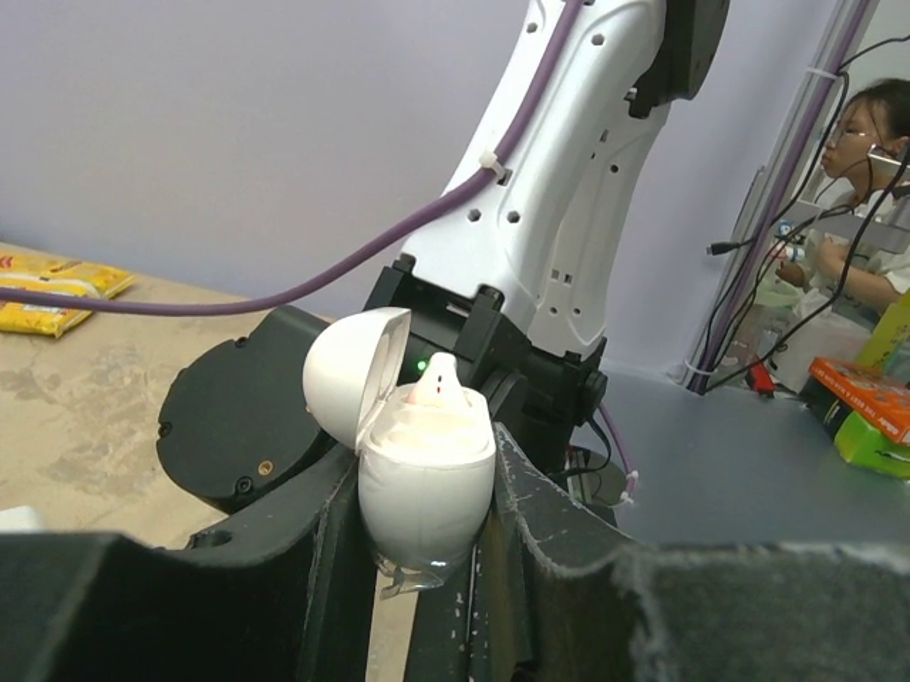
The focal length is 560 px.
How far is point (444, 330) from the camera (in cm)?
24.6
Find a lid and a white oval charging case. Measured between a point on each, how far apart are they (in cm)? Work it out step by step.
Lid: pixel (351, 365), depth ≈ 9.8 cm
White oval charging case: pixel (428, 458), depth ≈ 9.1 cm
Gap across the image ≈ 2.0 cm
Depth gap = 9.8 − 9.1 = 0.7 cm
Distance = √(gap across the image² + depth gap²) = √(2.0² + 0.7²) = 2.1 cm
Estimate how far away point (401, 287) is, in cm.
25.7
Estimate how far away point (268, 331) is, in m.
0.179
